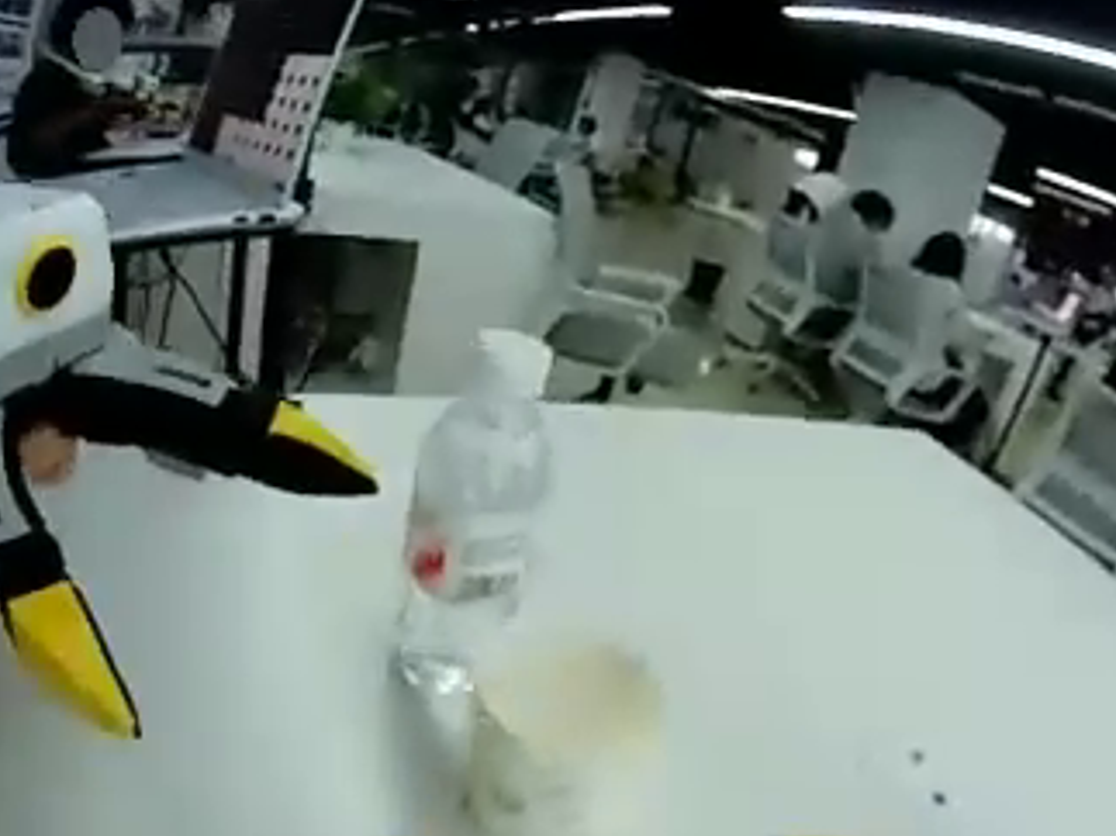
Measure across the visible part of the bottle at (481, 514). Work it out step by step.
Real size: about 5.2 cm
Edges: (414, 503), (533, 523)
Size in the image = sqrt((533 - 414)^2 + (523 - 503)^2) = 121 px
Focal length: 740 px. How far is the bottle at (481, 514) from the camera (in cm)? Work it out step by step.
Distance = focal length * real size / size in the image = 740 * 5.2 / 121 = 31.8 cm
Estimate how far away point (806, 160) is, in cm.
473.7
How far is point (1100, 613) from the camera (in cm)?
67.0
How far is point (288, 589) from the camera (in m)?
0.40
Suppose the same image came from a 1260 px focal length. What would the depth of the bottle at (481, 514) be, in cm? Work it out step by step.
Distance = focal length * real size / size in the image = 1260 * 5.2 / 121 = 54.1 cm
